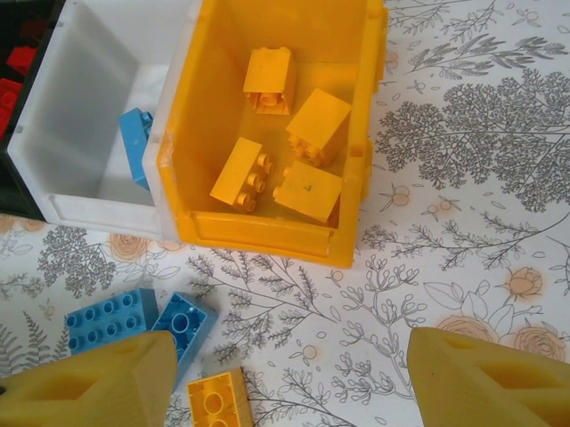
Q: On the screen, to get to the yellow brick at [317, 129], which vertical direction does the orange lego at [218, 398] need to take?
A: up
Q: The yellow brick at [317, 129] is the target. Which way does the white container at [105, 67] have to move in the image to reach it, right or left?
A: right
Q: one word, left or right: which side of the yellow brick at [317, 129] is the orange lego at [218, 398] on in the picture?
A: left
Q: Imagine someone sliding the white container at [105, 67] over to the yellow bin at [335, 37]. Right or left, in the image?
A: right
